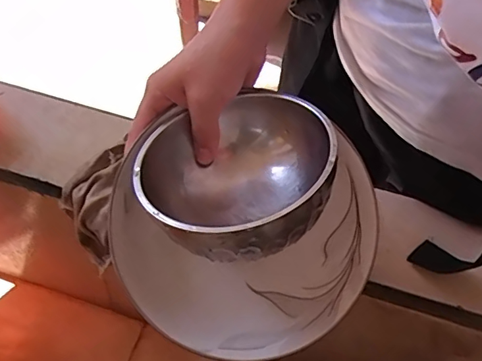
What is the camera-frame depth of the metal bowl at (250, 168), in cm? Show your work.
Edge pixels: (132, 176), (334, 176)
Actual size across the line of sight ≈ 14.0 cm
Size in pixels = 334 − 132 = 202 px
Focal length ≈ 490 px
Distance from the camera = focal length × actual size ÷ size in pixels = 490 × 14.0 ÷ 202 = 34.0 cm
